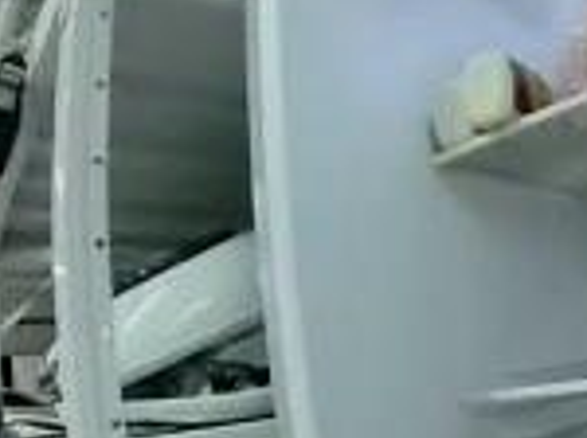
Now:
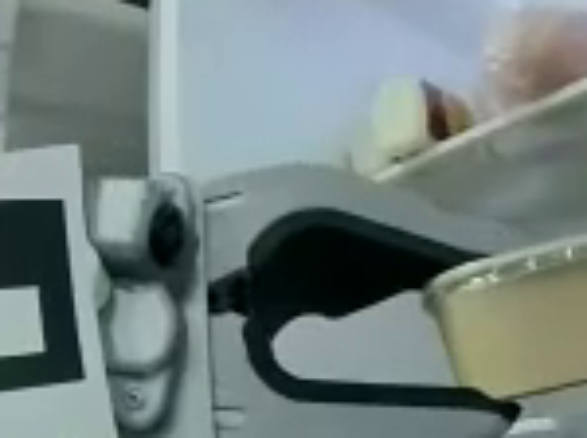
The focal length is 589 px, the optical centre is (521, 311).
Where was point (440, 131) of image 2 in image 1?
[524, 105]
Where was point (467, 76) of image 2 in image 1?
[551, 54]
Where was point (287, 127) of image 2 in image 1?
[379, 99]
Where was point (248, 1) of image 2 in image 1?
out of view
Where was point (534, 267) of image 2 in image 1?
moved
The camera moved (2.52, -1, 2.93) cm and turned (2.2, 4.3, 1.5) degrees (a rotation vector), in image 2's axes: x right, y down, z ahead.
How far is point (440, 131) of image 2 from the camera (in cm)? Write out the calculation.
In image 1: (524, 105)
Lens distortion: too large to triangulate
Depth ≈ 41.4 cm
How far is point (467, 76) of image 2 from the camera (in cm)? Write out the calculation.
In image 1: (551, 54)
Lens distortion: too large to triangulate
Depth ≈ 62.2 cm
